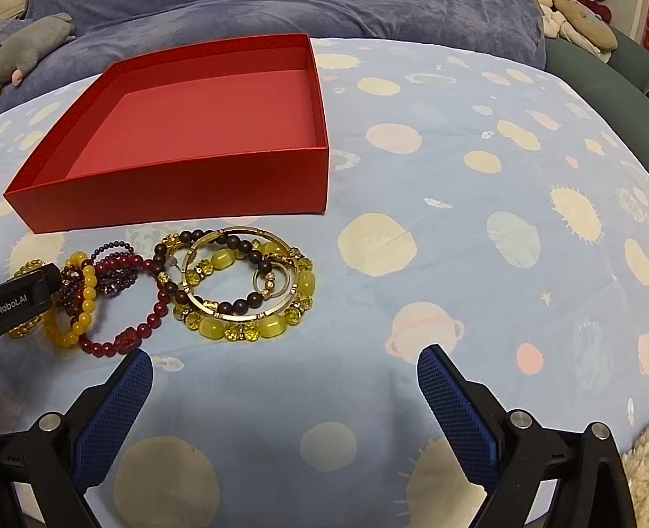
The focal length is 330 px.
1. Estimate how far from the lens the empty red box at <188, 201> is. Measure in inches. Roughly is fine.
roughly 7 in
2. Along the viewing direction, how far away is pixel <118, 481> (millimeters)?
roughly 108 mm
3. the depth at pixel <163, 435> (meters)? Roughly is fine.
roughly 0.13 m
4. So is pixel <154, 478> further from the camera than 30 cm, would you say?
no
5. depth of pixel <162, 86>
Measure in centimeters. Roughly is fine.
roughly 33 cm
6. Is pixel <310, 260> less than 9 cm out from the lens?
no
